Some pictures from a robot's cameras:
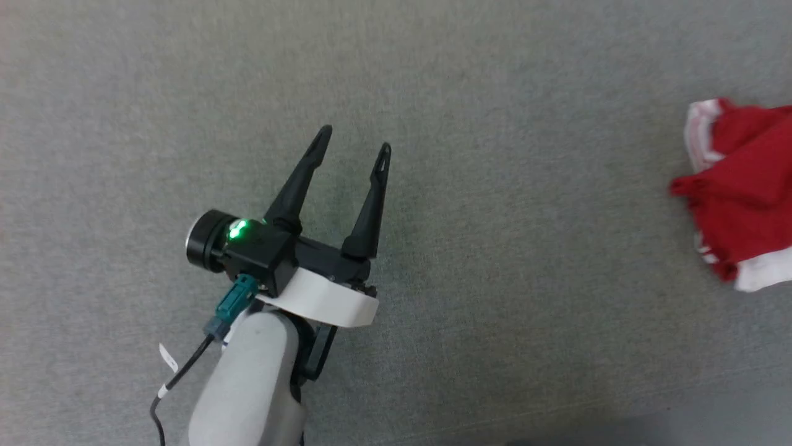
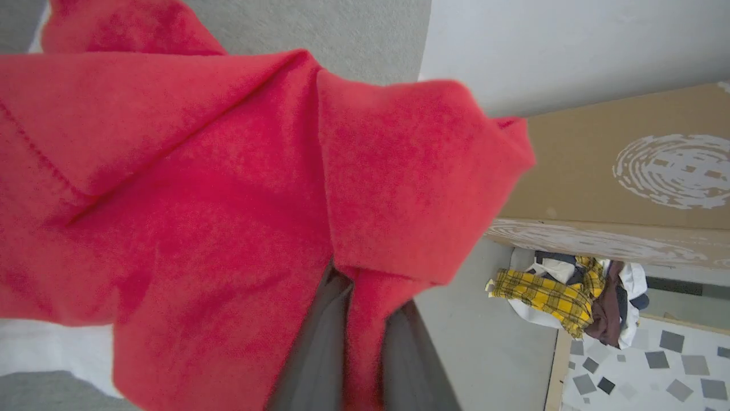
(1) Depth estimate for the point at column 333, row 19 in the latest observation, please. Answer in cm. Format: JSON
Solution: {"result_cm": 21.1}
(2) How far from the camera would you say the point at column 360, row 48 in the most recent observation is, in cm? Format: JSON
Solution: {"result_cm": 22.9}
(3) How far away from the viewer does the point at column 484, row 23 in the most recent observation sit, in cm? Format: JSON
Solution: {"result_cm": 44.5}
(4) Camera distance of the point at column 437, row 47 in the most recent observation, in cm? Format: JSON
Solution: {"result_cm": 50.9}
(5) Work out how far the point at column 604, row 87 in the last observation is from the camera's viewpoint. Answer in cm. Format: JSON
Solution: {"result_cm": 48.8}
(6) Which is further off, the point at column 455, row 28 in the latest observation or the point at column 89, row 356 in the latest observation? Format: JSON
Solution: {"result": "point at column 455, row 28 in the latest observation"}
